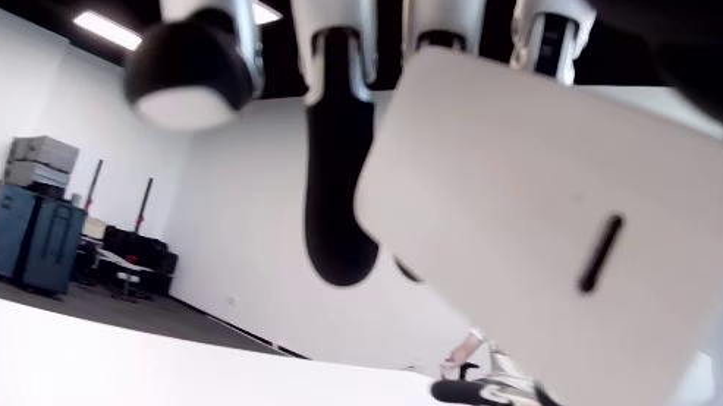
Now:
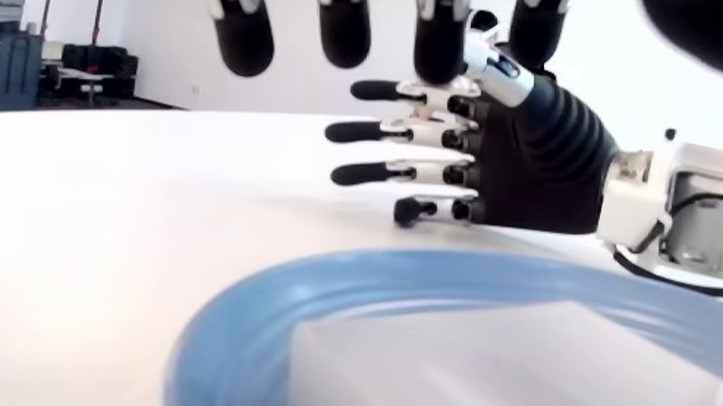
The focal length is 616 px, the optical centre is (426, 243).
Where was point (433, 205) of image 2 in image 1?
out of view
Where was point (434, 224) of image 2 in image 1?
out of view
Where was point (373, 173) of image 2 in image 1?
out of view
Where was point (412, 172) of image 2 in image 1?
out of view
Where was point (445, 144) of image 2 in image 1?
out of view
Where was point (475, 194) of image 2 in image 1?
out of view
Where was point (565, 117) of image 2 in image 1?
out of view
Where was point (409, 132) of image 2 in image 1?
out of view
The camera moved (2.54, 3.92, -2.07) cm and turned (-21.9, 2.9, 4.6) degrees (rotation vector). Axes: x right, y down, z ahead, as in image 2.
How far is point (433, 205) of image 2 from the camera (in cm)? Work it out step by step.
In image 1: out of view, so can't triangulate
Depth by eye ≈ 30.9 cm
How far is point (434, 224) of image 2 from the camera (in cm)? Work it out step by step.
In image 1: out of view, so can't triangulate
Depth by eye ≈ 31.7 cm
